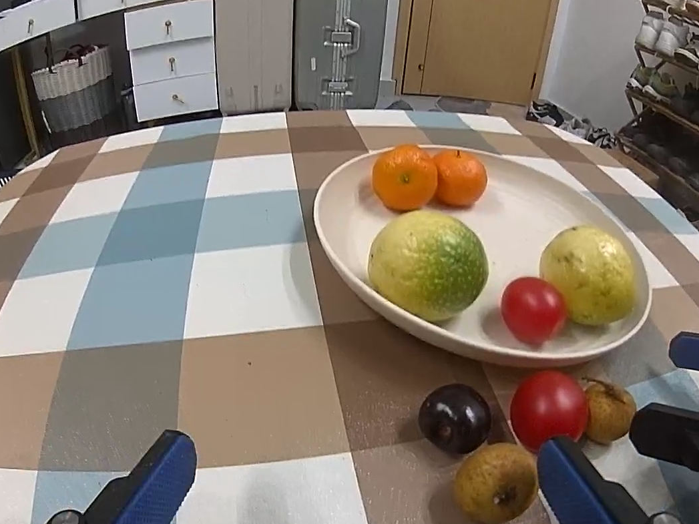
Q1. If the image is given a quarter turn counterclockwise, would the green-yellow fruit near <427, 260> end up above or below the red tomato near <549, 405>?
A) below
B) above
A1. A

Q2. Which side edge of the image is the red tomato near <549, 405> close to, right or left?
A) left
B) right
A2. B

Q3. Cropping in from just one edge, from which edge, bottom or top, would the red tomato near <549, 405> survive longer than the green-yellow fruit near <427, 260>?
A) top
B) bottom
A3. A

